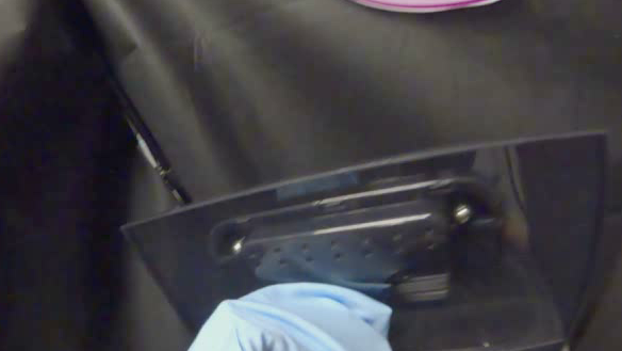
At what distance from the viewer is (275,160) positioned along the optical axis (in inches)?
16.25

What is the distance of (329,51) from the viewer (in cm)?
33.9

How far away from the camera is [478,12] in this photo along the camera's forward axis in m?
0.276

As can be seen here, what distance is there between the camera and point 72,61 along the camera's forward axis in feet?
1.102

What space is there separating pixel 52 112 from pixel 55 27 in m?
0.135

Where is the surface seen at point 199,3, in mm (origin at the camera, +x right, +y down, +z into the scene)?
(-108, -223, 329)

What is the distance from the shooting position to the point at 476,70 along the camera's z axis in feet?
1.015

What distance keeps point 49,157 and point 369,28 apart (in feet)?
1.202

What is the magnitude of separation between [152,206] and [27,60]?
10.78 inches

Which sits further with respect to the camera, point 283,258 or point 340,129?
point 340,129

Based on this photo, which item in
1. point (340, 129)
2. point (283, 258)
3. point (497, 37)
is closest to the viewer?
point (283, 258)

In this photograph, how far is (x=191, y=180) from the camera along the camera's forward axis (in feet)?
1.489

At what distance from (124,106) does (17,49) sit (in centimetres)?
17.4

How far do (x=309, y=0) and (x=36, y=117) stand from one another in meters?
0.318

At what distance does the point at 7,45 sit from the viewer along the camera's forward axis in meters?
0.248

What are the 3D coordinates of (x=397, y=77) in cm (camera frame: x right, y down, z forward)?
(9.1, -11.5, 33.6)

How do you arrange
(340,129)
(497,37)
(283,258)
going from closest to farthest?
(283,258) → (497,37) → (340,129)

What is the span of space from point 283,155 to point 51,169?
266 millimetres

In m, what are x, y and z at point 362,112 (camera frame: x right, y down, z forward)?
(0.056, -0.077, 0.365)

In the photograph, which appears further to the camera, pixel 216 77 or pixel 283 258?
pixel 216 77

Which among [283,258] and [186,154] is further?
[186,154]

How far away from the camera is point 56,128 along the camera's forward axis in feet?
1.025

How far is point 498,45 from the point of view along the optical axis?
28.7cm
